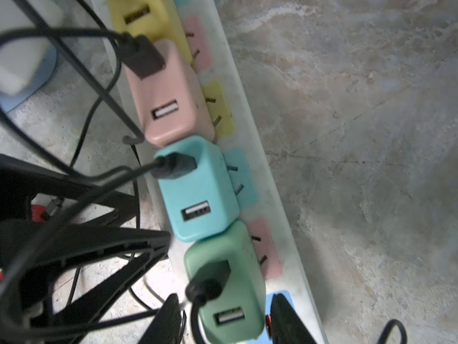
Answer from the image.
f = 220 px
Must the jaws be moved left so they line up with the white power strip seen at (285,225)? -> No.
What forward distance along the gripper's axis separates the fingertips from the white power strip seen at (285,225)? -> 4.7 cm.
